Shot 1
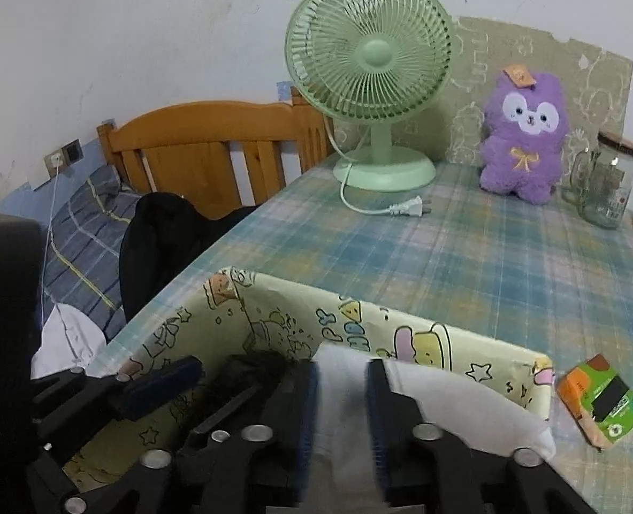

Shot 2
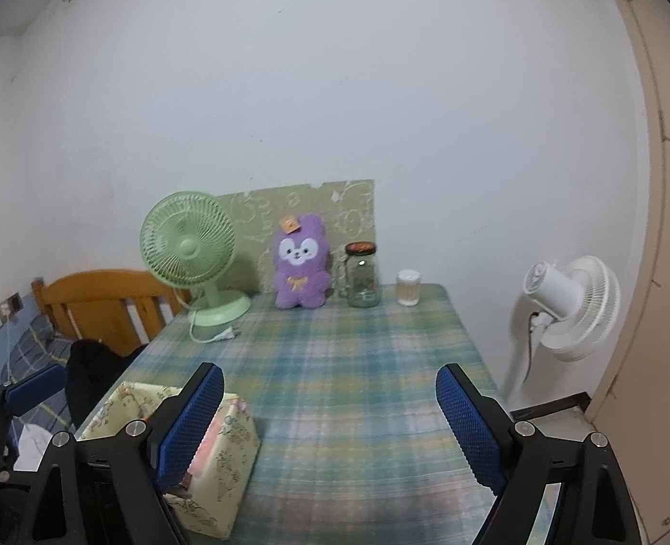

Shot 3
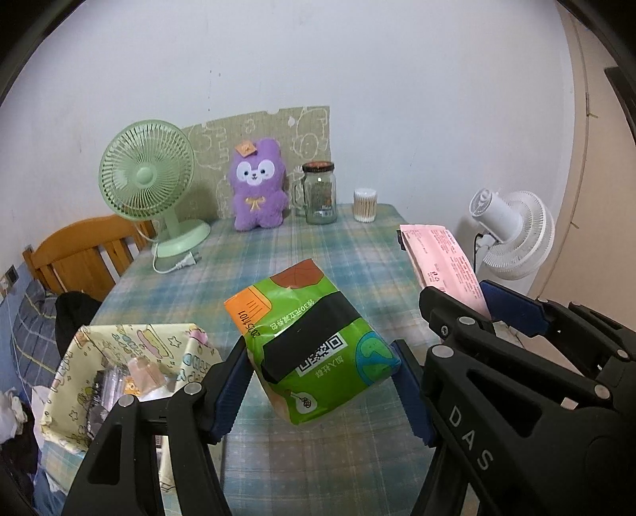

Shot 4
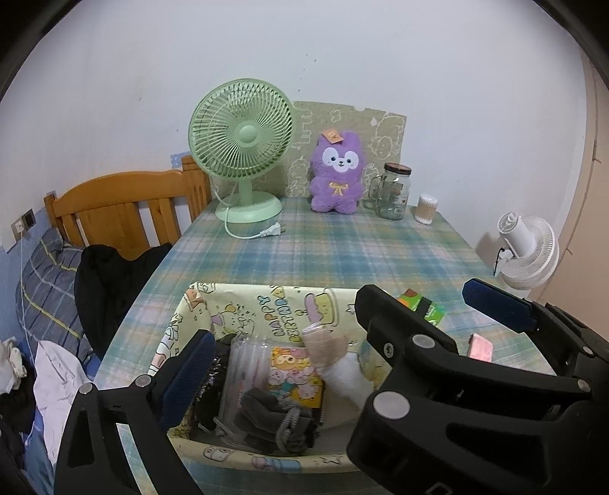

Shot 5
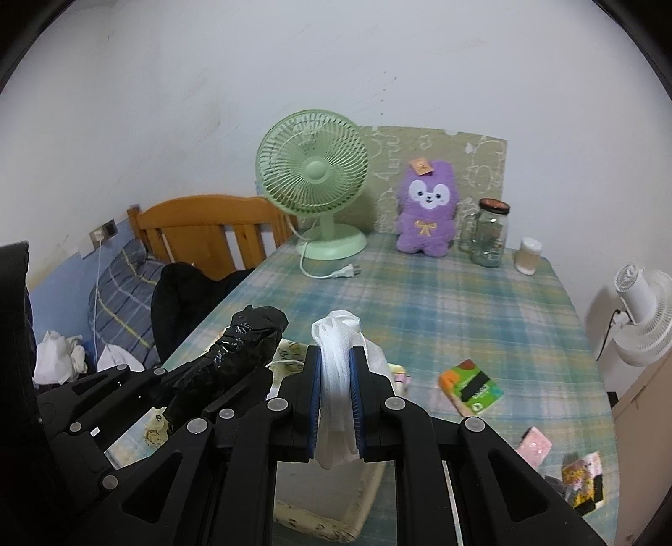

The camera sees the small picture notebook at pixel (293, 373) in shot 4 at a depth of 19 cm.
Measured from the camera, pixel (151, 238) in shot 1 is 71 cm away.
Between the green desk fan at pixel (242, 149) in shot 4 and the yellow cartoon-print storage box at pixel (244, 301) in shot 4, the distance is 31 cm.
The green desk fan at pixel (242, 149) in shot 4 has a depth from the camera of 39 cm.
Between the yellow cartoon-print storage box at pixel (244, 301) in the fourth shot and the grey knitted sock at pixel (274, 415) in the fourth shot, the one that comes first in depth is the grey knitted sock.
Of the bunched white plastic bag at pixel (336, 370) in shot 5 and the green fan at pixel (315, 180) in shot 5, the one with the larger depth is the green fan.
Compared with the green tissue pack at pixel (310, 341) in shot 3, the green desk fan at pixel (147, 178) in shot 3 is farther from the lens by 25 cm.
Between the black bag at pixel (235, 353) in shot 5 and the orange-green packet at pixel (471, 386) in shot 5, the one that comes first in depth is the black bag.
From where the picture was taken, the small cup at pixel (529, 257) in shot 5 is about 44 cm away.
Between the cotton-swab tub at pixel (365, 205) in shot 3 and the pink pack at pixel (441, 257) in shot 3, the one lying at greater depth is the cotton-swab tub.
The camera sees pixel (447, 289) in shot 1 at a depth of 30 cm.
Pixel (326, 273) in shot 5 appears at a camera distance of 52 cm.
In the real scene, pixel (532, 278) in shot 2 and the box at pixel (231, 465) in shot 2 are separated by 73 cm, point to point.
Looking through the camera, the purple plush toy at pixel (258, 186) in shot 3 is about 51 cm away.
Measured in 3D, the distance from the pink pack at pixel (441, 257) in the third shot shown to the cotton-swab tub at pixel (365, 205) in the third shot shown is 43 cm.
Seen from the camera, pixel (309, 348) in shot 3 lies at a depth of 10 cm.
